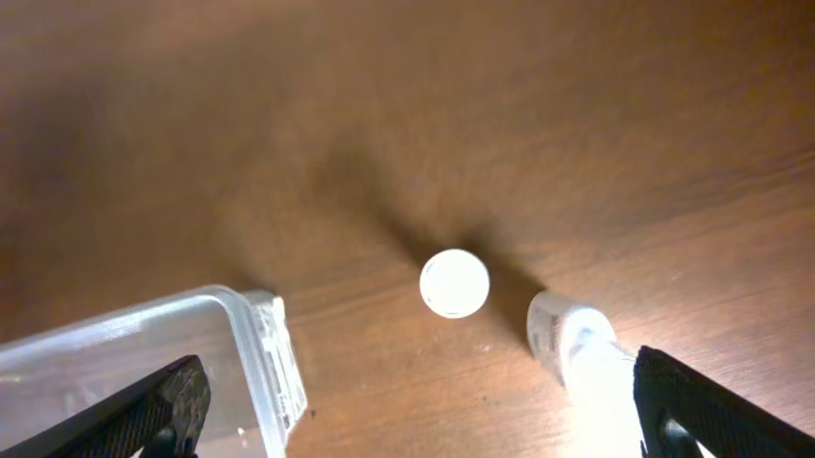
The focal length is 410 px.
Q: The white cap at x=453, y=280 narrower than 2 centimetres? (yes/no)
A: No.
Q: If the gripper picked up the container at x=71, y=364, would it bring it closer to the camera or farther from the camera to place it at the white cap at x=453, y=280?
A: Closer.
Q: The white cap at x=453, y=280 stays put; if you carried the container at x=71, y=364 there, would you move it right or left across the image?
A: Right.
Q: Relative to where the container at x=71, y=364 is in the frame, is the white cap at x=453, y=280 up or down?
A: Up.
